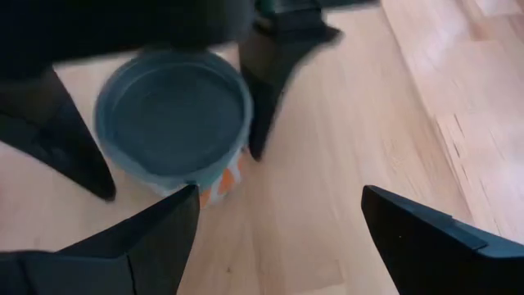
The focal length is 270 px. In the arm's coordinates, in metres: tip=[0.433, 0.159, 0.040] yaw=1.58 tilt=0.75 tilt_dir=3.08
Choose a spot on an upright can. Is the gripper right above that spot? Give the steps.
Upright can: at (173, 115)
Spot straight below the gripper: (271, 213)
Gap right in the image: about -0.048 m
Gap up in the image: about 0.032 m
Image right, in the arm's axes = (cos(yaw), sin(yaw)) = (cos(1.58), sin(1.58)) = (-0.009, 1.000)
Image up, in the arm's axes = (-sin(yaw), cos(yaw)) = (-1.000, -0.009)
Move = gap right * image right + gap up * image up = -0.048 * (-0.009, 1.000) + 0.032 * (-1.000, -0.009) = (-0.032, -0.048) m
Target = tip + move = (0.433, 0.159) + (-0.032, -0.048) = (0.401, 0.111) m
Distance to move = sqrt((-0.032)^2 + (-0.048)^2) = 0.058 m
Lined up (within 0.02 m)? 0.058 >= 0.02, so no
